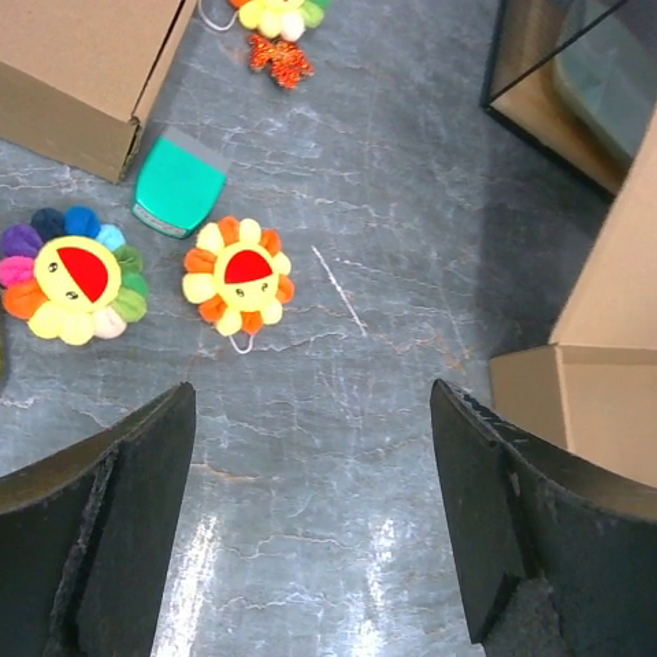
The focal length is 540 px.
After mirroring the image top-to-bottom, on which side of the gripper, left or right, would the flower toy near (69,270) sit?
Left.
Turning the photo 90 degrees so its right edge becomes the bottom, would the flower toy near (69,270) be below or above the gripper?
Above.
